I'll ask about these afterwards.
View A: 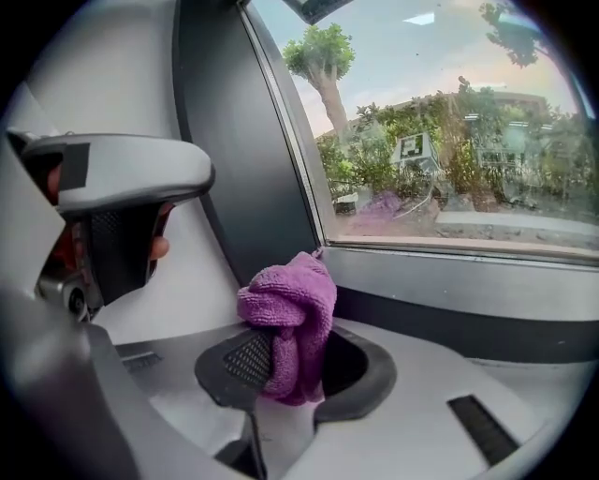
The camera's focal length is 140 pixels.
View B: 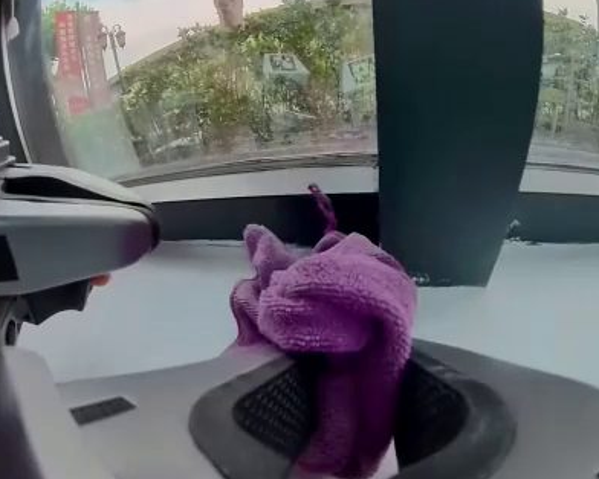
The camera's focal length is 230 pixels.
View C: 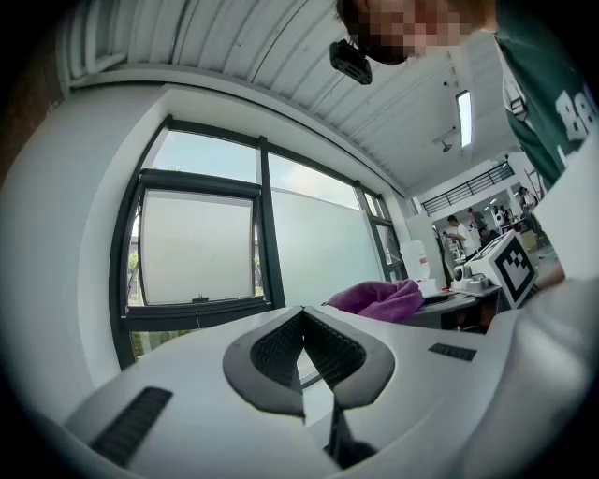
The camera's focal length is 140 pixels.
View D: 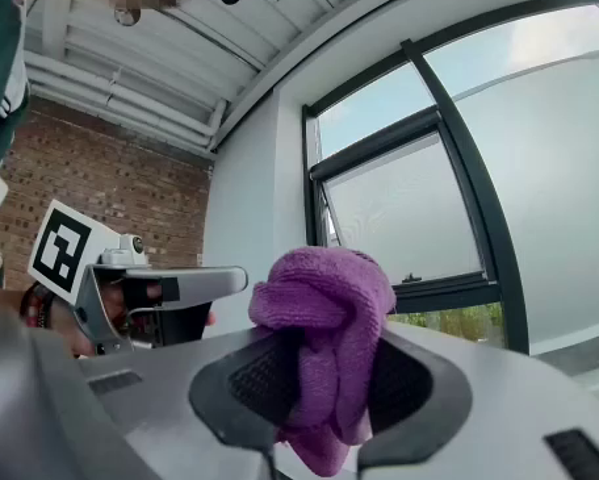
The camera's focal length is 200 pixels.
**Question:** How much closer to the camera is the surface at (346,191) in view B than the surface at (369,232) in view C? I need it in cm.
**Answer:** 185.3 cm.

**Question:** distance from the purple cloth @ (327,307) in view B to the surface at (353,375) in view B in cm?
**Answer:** 3.2 cm.

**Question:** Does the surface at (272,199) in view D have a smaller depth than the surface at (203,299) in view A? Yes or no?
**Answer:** No.

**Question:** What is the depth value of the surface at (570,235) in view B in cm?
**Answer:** 11.6 cm.

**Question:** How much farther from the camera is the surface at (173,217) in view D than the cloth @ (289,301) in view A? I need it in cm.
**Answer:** 158.7 cm.

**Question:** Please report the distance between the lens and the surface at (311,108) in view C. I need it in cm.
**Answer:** 122.1 cm.

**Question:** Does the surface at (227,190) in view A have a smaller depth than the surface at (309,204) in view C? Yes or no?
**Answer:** Yes.

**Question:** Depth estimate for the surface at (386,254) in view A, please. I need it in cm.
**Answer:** 14.8 cm.

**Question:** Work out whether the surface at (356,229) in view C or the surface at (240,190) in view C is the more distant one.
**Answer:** The surface at (356,229) in view C.

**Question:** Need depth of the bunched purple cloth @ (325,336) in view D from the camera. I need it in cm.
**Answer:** 8.6 cm.

